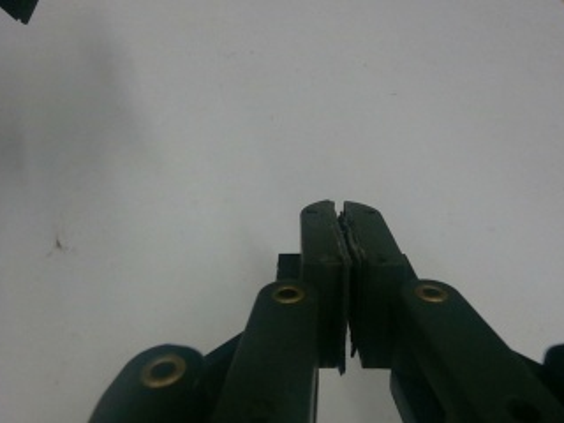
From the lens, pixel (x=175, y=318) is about 14.4 cm away.
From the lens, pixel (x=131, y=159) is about 18.5 cm away.
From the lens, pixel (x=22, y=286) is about 14.7 cm away.
